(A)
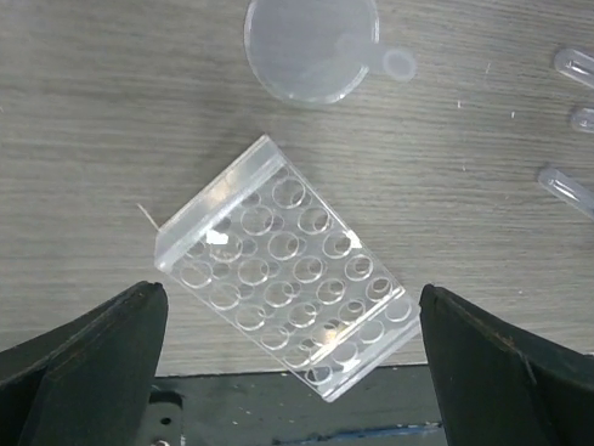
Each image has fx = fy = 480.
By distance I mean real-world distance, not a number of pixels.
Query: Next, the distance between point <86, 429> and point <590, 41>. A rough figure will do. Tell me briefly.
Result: approx 29 cm
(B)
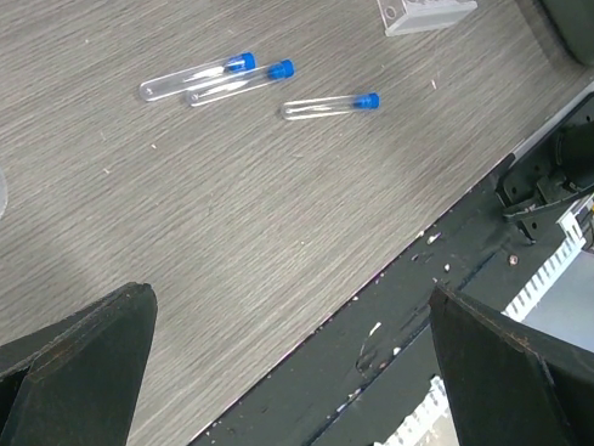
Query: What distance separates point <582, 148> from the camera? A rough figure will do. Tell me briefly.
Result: Point <582, 148> sits about 43 cm away.
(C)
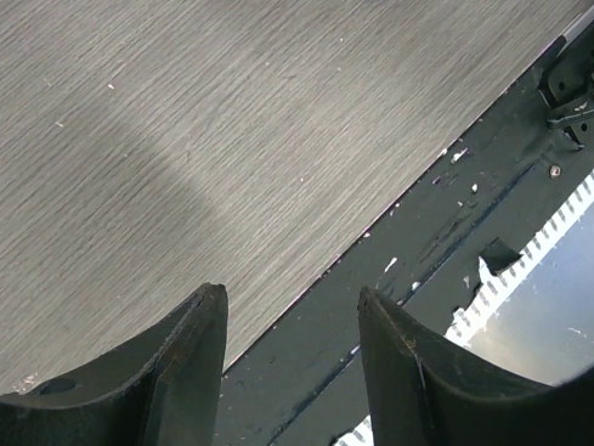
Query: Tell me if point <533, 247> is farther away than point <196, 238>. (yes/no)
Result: yes
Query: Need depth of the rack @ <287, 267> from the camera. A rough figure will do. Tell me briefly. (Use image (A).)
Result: Its depth is about 25 cm.
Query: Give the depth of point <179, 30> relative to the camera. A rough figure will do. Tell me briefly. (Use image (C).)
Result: It's about 28 cm away.
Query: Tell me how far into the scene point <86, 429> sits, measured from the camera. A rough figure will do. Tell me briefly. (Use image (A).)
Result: Roughly 9 cm from the viewpoint.
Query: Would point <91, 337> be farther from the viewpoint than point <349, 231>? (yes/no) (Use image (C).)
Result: no
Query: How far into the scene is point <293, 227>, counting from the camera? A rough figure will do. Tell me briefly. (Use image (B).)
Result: Depth: 35 cm.
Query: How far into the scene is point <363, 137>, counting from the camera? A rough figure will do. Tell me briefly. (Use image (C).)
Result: It's about 32 cm away.
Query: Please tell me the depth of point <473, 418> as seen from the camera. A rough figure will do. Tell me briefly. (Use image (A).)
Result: 11 cm or so.
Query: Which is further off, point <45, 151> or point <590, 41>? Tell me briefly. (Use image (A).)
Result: I'd go with point <590, 41>.
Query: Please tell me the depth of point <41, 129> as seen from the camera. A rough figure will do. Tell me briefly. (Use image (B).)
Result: Close to 29 cm.
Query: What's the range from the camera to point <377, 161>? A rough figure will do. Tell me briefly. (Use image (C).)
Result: 33 cm or so.
